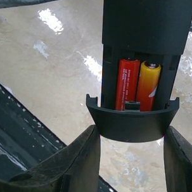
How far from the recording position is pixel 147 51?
0.356 ft

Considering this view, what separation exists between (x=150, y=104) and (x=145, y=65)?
0.86 inches

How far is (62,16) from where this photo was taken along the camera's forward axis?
28.9 centimetres

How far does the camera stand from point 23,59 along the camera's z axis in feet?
1.020

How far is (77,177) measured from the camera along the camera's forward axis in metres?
0.084

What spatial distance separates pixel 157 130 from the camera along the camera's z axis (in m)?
0.132

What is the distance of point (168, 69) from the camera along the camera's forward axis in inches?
4.54

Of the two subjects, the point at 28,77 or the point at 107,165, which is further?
the point at 107,165

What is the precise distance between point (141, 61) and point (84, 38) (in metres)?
0.186

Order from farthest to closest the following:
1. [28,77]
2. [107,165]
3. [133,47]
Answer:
[107,165]
[28,77]
[133,47]

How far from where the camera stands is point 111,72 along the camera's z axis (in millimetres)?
122

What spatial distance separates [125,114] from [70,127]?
213 millimetres

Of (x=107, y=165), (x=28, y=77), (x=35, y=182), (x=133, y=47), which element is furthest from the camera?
(x=107, y=165)

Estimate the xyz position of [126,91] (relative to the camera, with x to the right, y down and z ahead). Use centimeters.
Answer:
(1.5, -0.2, 12.4)

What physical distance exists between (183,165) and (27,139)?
0.926 ft

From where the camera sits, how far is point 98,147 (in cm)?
13.2

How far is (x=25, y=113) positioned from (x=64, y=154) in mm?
241

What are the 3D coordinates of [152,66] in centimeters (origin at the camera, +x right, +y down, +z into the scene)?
(2.7, -1.4, 11.6)

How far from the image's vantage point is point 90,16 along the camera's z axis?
285 mm

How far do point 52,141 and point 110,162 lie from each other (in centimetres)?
8.1

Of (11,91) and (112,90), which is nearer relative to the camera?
(112,90)

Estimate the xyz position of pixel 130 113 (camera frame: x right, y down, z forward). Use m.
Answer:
(0.017, 0.009, 0.122)

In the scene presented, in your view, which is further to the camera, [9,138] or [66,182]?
[9,138]
